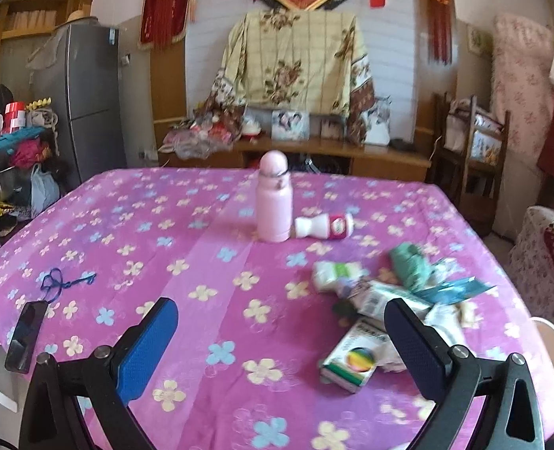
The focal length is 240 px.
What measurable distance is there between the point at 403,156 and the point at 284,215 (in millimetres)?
1336

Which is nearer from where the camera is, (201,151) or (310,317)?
(310,317)

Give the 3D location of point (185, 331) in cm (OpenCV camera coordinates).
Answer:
(-12.3, 14.3, 28.8)

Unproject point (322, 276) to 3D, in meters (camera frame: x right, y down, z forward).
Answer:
(0.069, 0.078, 0.360)

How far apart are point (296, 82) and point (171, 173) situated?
107.1 centimetres

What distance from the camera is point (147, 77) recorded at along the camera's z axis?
1548 mm

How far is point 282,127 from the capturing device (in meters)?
1.562

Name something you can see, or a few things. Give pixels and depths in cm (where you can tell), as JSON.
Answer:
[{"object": "pink bottle", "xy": [274, 200], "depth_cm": 42.5}, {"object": "rainbow disc", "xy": [353, 358], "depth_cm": 22.7}, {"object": "black phone", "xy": [27, 335]}, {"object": "pink flowered tablecloth", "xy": [217, 275], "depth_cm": 38.6}]

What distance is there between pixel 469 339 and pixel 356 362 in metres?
0.202

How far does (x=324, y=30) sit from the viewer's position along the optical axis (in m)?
1.182

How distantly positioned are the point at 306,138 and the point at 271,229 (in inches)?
50.76

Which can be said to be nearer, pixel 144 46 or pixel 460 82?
pixel 460 82

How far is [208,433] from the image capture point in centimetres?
17.1

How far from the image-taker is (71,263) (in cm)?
38.7

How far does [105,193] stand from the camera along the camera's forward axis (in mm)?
714

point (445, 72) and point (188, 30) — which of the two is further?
point (188, 30)

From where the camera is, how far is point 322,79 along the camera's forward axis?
1372 mm

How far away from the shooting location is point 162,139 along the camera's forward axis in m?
1.804
